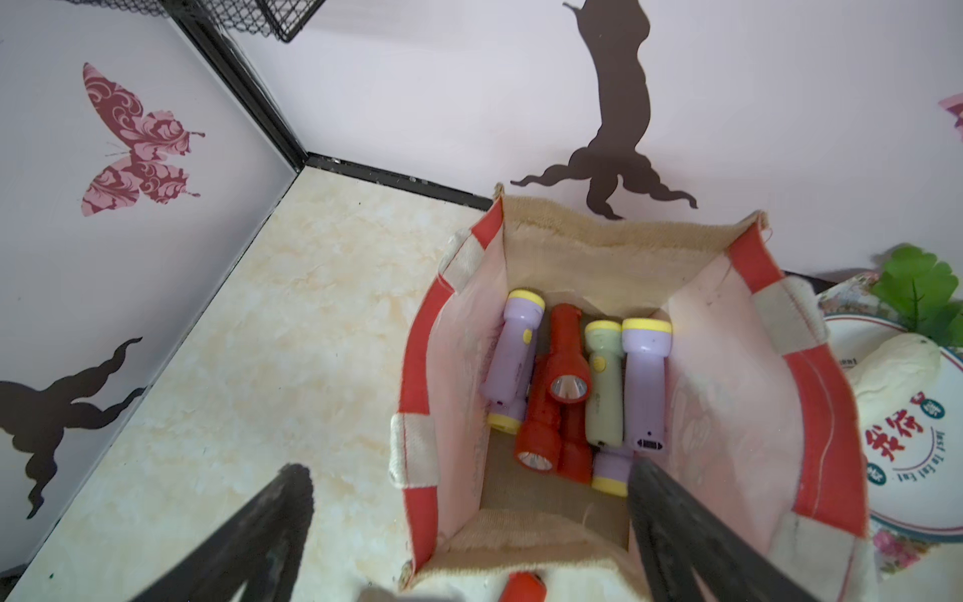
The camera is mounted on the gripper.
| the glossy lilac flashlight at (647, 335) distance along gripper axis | 0.226 metres |
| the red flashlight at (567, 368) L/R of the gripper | right |
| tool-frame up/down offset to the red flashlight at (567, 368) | down: 0.131 metres |
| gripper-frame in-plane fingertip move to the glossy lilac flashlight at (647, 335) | right: 0.179 metres and down: 0.103 metres |
